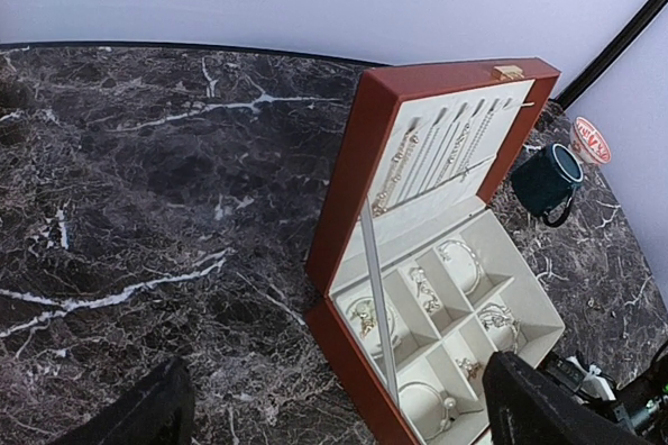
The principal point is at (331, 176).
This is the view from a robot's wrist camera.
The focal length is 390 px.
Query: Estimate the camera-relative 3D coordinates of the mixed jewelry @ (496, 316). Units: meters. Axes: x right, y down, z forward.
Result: (0.187, 0.158, 0.391)
